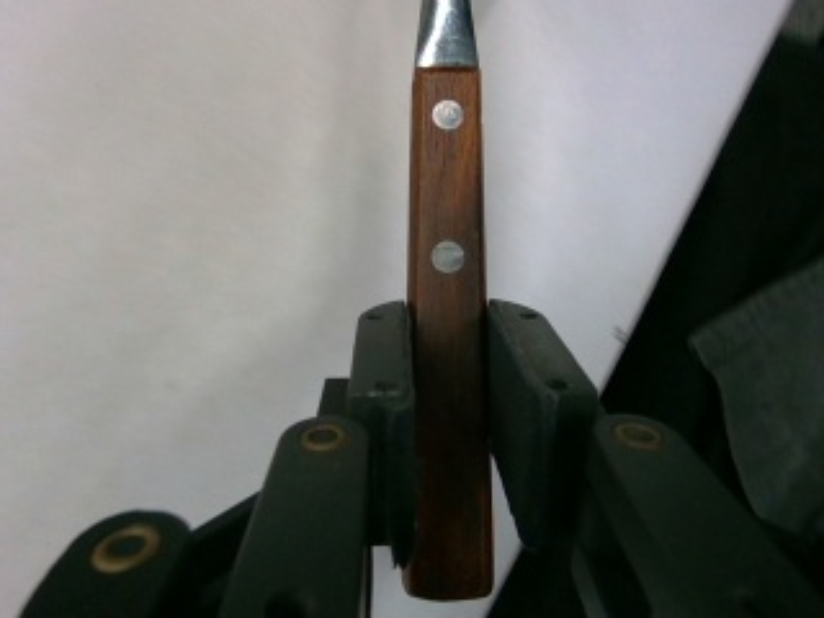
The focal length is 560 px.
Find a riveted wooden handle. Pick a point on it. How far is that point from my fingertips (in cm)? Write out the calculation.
Where the fingertips would meet: at (449, 346), depth ≈ 11.4 cm
Riveted wooden handle: at (449, 572), depth ≈ 8.5 cm
Ahead = object depth - fingertip depth = 8.5 - 11.4 = -2.9 cm
Right of the fingertips ≈ -0.2 cm
Down from the fingertips ≈ 3.3 cm
Straight-line distance = sqrt(ahead^2 + right^2 + down^2) = sqrt((-2.9)^2 + (-0.2)^2 + 3.3^2) = 4.4 cm
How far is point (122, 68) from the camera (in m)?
0.142
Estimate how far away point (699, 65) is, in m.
0.151
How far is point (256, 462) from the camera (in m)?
0.130
